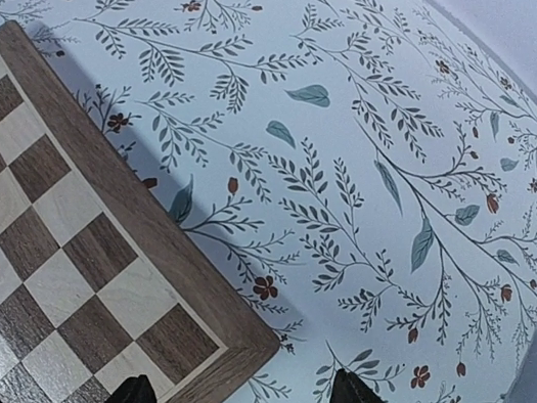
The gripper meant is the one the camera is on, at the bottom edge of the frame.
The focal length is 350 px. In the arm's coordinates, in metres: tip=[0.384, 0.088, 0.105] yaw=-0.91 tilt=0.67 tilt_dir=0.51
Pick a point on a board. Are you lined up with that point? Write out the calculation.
Board: at (66, 283)
Where the gripper would land if lowered straight down: (223, 351)
Error right in the image: about -0.080 m
Error up in the image: about 0.034 m
Image right, in the arm's axes = (cos(yaw), sin(yaw)) = (cos(-0.91), sin(-0.91)) = (0.614, -0.790)
Image up, in the arm's axes = (-sin(yaw), cos(yaw)) = (0.790, 0.614)
Move = error right * image right + error up * image up = -0.080 * (0.614, -0.790) + 0.034 * (0.790, 0.614) = (-0.022, 0.084) m
New position = tip + move = (0.384, 0.088) + (-0.022, 0.084) = (0.362, 0.172) m
Length of the move = sqrt((-0.022)^2 + 0.084^2) = 0.087 m
Lined up (within 0.02 m)? 0.087 >= 0.02, so no
